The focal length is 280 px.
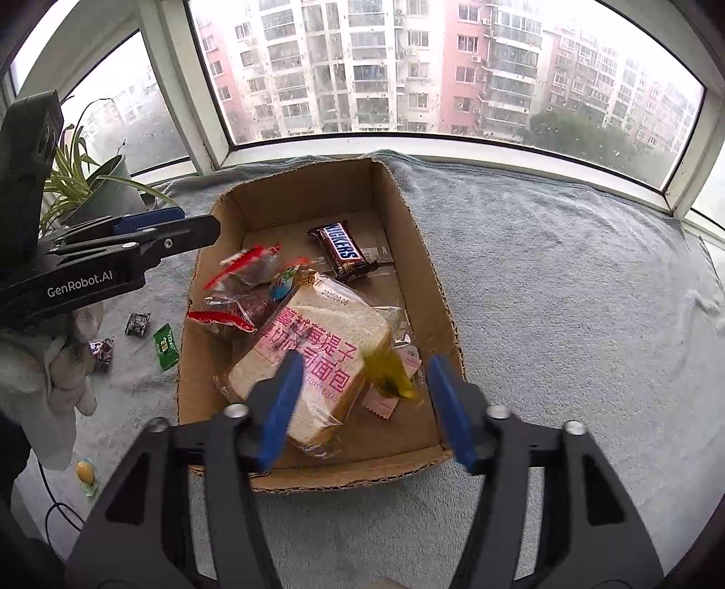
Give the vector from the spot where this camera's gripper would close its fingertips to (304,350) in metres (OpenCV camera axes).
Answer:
(-0.039, 0.004, 0.043)

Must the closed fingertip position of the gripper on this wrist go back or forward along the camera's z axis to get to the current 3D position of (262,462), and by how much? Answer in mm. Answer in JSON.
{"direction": "back", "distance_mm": 69}

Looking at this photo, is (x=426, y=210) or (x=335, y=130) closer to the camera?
(x=426, y=210)

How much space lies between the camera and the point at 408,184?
12.63 inches

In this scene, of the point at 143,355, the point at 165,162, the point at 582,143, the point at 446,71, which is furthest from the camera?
the point at 165,162

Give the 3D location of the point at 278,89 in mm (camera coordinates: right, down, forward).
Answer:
(-120, -277, 307)

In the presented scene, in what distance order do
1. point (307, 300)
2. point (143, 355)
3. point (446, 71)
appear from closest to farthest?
point (307, 300) < point (143, 355) < point (446, 71)

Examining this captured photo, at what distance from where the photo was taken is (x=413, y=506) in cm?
14.6

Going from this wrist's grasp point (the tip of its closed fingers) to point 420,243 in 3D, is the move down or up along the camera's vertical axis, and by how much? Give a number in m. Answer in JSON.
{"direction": "up", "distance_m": 0.066}

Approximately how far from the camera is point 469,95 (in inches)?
11.38

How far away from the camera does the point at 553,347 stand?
198 mm

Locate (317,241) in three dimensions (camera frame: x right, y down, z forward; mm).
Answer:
(-46, -45, 275)

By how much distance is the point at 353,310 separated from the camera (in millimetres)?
180

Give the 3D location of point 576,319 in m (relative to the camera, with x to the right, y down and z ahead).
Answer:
(0.203, 0.031, 0.209)

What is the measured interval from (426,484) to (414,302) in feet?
0.45

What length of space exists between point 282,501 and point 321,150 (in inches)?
16.01

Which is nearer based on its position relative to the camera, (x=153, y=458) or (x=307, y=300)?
(x=153, y=458)

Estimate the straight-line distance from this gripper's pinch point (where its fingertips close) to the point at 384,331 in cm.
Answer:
4.5

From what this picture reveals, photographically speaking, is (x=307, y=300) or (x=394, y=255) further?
(x=394, y=255)

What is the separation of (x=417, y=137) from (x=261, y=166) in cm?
23.1

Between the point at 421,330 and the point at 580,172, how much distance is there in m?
0.38

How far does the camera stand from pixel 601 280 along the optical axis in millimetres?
228

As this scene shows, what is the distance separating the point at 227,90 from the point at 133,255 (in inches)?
14.41

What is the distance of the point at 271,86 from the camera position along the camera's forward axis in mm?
303

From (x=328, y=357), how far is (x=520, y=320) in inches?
6.56

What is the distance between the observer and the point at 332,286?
196 mm

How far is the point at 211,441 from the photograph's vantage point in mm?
59
